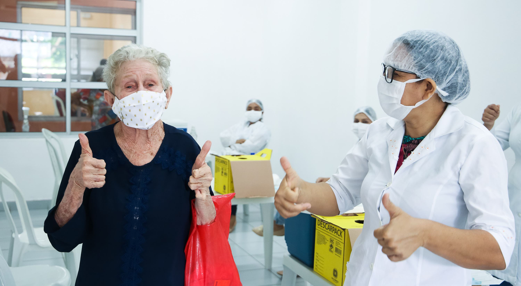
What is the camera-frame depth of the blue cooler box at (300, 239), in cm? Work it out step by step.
Edge pixels: (310, 214), (307, 265)
True span across the line of sight ≈ 25.3 cm
Apparent span = √((310 − 307)² + (265 − 214)²) = 51 px
Focal length ≈ 360 px
Distance from the camera = focal length × true span ÷ apparent span = 360 × 25.3 ÷ 51 = 178.6 cm
